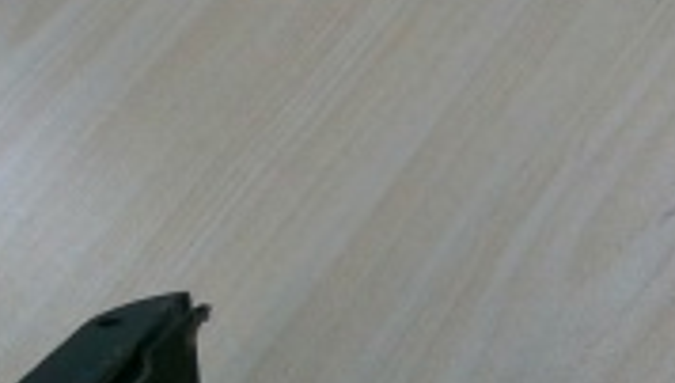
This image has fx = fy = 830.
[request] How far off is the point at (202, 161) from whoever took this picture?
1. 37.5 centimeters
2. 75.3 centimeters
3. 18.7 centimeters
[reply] 3
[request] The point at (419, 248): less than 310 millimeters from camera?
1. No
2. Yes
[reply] 2
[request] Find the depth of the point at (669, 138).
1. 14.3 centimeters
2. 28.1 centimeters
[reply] 1
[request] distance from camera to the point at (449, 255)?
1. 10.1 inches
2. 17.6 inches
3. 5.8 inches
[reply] 3
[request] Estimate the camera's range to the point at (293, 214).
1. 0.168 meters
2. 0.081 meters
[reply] 1
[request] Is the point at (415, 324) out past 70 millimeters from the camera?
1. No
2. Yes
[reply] 2
